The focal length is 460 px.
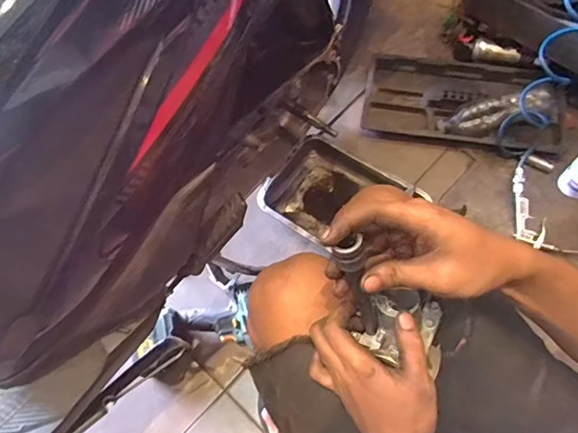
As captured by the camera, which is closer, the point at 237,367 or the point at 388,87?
the point at 237,367

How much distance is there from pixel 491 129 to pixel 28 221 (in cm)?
91.9

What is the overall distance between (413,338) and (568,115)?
3.097 ft

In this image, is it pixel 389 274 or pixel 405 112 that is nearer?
pixel 389 274

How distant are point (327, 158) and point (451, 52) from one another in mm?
448

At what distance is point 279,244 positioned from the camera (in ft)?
3.15

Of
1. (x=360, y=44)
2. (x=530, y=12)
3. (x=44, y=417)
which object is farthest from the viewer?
(x=360, y=44)

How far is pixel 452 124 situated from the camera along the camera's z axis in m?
1.01

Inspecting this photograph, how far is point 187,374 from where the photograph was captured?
0.89m

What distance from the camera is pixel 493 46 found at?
3.543ft

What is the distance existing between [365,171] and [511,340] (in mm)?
584

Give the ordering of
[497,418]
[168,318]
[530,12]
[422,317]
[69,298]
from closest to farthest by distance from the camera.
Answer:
[422,317] → [497,418] → [69,298] → [168,318] → [530,12]

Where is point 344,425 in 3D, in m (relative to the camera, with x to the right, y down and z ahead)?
(0.054, 0.204, 0.439)

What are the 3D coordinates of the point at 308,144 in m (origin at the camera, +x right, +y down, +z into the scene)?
(0.045, -0.162, 1.029)

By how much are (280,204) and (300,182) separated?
0.231 feet

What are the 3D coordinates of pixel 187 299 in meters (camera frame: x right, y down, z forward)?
(-0.197, 0.163, 0.893)

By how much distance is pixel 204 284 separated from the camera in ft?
3.03

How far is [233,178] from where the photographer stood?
0.77 metres

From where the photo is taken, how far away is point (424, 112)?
105.5 cm

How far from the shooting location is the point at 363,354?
1.241 feet

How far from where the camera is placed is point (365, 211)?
1.096ft

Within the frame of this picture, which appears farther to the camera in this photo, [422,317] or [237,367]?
[237,367]

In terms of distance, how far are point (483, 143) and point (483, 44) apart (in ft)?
0.88
